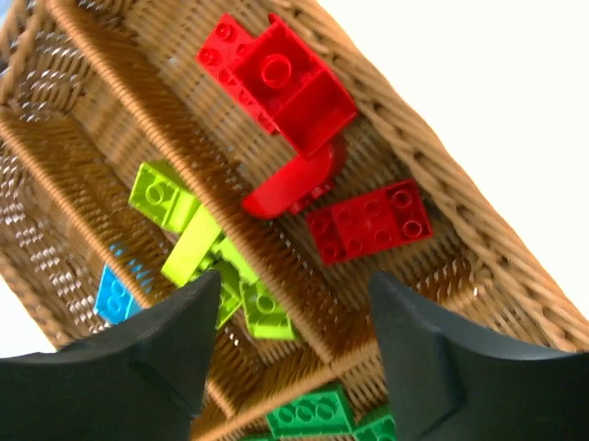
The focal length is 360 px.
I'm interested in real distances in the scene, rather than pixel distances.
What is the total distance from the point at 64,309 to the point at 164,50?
208 millimetres

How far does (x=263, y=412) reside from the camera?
0.681ft

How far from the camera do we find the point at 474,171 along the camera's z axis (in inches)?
7.58

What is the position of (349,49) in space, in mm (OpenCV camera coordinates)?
(19, -71, 145)

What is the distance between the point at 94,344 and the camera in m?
0.076

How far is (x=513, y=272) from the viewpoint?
0.467ft

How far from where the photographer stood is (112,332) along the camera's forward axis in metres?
0.085

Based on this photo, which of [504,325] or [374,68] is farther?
[504,325]

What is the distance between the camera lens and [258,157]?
0.738ft

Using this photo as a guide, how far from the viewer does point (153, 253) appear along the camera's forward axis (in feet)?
0.813

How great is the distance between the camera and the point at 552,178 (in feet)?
0.593

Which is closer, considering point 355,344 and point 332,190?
point 355,344

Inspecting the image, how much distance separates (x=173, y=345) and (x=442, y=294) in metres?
0.120

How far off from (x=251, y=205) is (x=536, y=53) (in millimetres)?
160

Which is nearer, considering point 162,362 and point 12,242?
point 162,362

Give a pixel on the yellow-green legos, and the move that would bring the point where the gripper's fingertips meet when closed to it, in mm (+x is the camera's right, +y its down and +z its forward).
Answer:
[198,243], offset (-59, -11, 68)

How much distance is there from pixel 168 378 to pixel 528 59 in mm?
204

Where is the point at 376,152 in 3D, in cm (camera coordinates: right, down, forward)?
(4.1, -3.9, 19.8)
